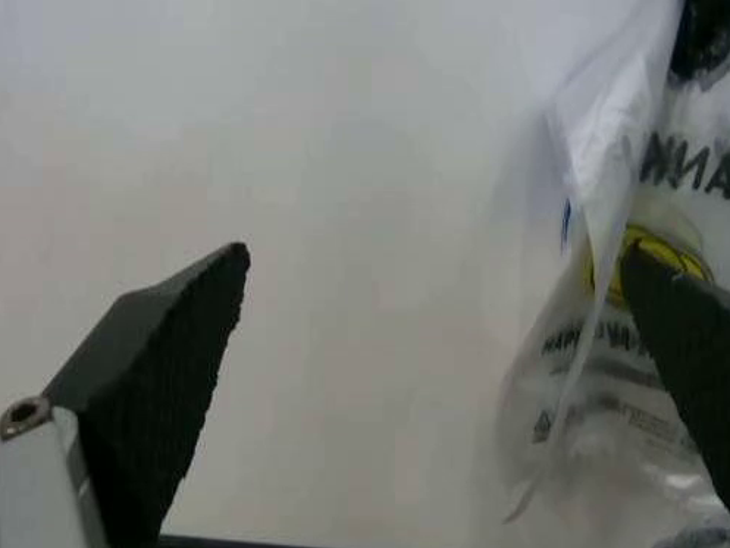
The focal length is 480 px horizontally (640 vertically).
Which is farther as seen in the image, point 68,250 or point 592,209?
point 68,250

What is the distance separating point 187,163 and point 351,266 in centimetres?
17.3

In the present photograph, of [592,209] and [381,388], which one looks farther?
[381,388]

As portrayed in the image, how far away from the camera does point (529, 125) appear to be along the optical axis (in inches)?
17.06

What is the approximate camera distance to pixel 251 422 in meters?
0.539

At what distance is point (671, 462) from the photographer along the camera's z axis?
1.568 feet

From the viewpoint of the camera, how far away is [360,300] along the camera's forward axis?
491 mm

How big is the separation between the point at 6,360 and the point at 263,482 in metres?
0.290

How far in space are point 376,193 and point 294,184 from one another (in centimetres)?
7.9

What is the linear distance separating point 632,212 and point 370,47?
275mm

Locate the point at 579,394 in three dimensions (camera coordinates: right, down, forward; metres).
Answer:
(0.223, 0.094, 0.482)

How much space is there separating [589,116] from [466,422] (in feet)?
0.919

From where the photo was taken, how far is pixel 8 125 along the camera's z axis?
1.492 ft

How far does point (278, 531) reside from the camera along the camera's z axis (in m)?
0.583

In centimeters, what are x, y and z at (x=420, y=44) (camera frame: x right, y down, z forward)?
(5.0, -15.4, 41.8)

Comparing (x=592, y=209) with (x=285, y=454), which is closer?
(x=592, y=209)

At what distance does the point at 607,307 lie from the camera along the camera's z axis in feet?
1.516

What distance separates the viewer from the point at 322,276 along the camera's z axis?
0.485m

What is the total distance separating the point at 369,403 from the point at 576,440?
223mm

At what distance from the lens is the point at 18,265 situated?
1.623ft

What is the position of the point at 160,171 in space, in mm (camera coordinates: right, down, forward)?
(-193, -74, 461)
